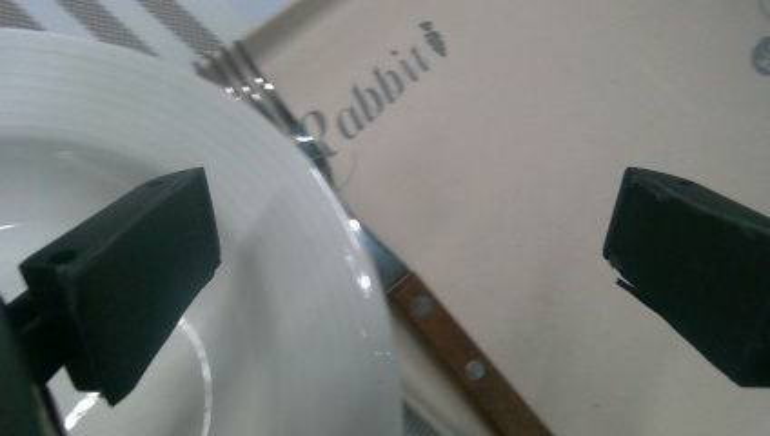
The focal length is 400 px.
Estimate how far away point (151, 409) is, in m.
0.118
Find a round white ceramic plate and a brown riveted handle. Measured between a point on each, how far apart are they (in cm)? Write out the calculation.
Round white ceramic plate: pixel (273, 366), depth ~ 11.2 cm
Brown riveted handle: pixel (511, 418), depth ~ 13.0 cm
Difference across the image ~ 7.8 cm
Depth difference = 13.0 - 11.2 = 1.8 cm
Straight-line distance = sqrt(difference across the image**2 + depth difference**2) = sqrt(7.8**2 + 1.8**2) = 8.0 cm
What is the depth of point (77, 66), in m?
0.116
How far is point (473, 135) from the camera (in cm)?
17.1
